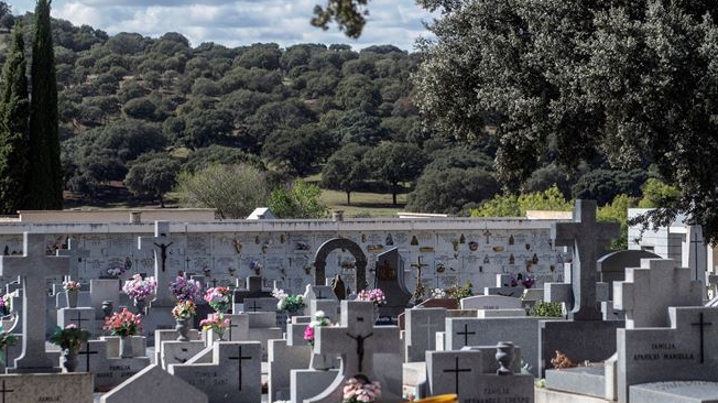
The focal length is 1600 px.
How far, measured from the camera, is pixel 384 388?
1414 cm

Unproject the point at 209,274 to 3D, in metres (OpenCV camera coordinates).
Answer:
(-3.39, 1.66, 36.44)

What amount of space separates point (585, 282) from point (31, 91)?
121 feet

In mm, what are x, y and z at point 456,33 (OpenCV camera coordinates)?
(1654, -2850, 27236)

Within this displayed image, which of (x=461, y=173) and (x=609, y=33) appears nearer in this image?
(x=609, y=33)

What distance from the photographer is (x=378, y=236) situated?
37.9 metres

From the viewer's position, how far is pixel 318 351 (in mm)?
14012

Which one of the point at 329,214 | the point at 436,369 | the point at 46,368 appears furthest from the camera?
the point at 329,214

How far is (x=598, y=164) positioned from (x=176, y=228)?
1754 inches

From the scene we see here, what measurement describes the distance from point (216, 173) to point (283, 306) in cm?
4347

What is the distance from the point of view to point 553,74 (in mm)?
24402

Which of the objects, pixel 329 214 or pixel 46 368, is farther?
pixel 329 214

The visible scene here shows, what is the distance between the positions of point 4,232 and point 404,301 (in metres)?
10.9

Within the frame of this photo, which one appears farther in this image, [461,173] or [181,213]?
[461,173]

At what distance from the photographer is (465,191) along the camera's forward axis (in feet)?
248

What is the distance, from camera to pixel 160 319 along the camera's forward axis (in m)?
28.1

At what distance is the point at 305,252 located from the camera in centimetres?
3726

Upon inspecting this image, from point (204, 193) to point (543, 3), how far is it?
44.0m

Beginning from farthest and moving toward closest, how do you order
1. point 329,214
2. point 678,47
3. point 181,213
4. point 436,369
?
point 329,214, point 181,213, point 678,47, point 436,369

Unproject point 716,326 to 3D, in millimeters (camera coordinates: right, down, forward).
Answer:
(3415, 1194, 15290)

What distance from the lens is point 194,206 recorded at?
68.0 meters

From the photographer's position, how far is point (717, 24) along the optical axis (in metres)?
24.0

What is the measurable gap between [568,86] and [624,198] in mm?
37884
